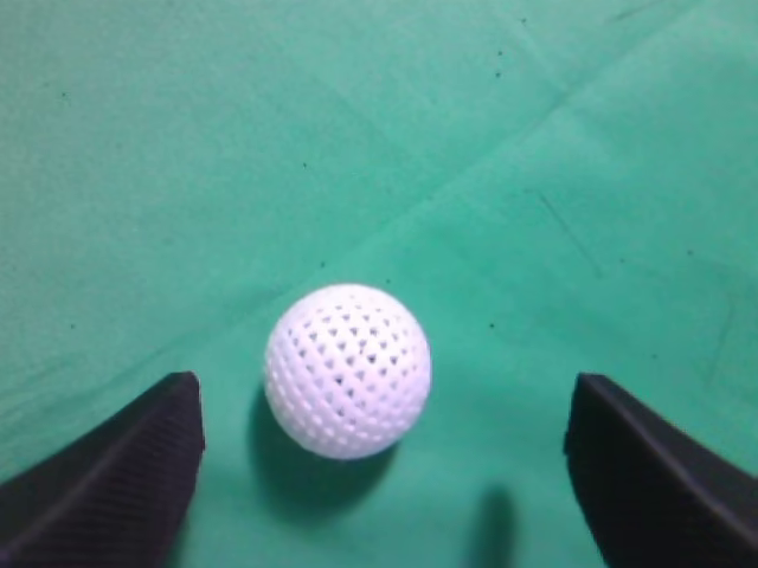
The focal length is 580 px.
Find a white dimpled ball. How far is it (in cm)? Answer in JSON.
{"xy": [348, 357], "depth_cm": 12.2}
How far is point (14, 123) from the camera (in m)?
0.16
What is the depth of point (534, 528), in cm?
15.9
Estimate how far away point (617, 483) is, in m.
0.10
